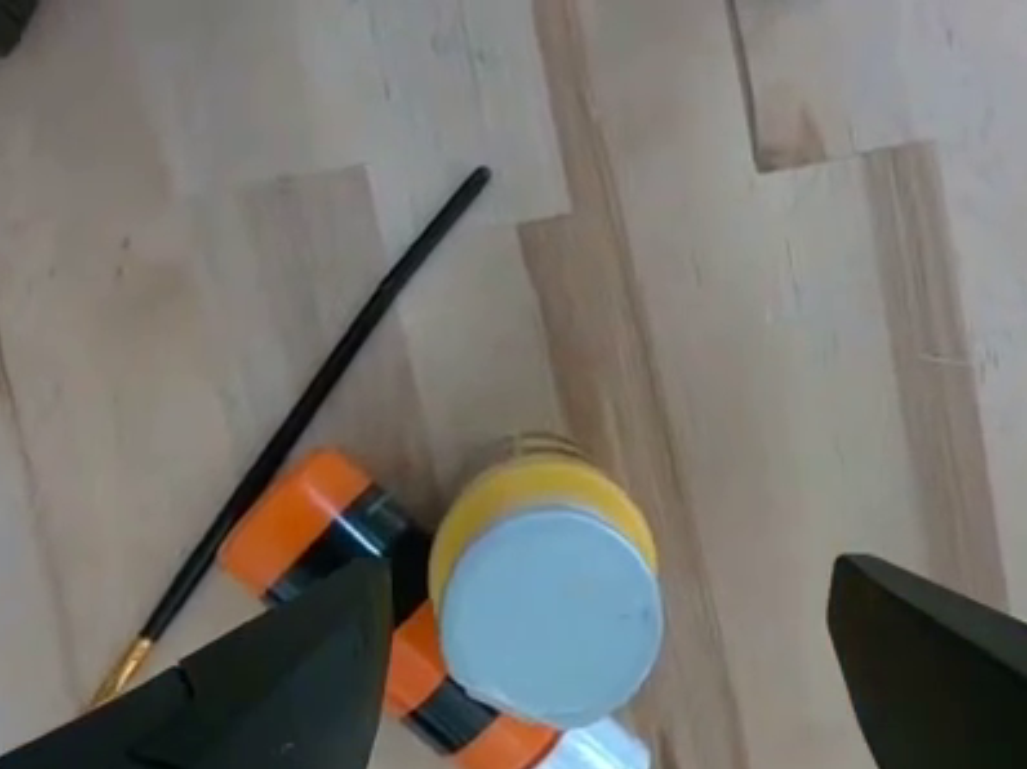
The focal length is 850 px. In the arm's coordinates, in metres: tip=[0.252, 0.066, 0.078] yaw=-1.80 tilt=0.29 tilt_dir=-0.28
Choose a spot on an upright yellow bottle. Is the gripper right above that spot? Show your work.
Upright yellow bottle: pixel (545, 612)
Spot straight below the gripper: (636, 601)
Error right in the picture ≈ -0.012 m
Error up in the picture ≈ -0.001 m
Picture right, in the arm's axes = (cos(yaw), sin(yaw)) = (cos(-1.80), sin(-1.80)) = (-0.227, -0.974)
Picture up, in the arm's axes = (-sin(yaw), cos(yaw)) = (0.974, -0.227)
Move = error right × picture right + error up × picture up = -0.012 × (-0.227, -0.974) + (-0.001) × (0.974, -0.227) = (0.002, 0.012) m
Target = tip + move = (0.252, 0.066) + (0.002, 0.012) = (0.254, 0.078) m
Length of the move = √(0.002² + 0.012²) = 0.012 m
Lined up (within 0.02 m)? 0.012 < 0.02, so yes
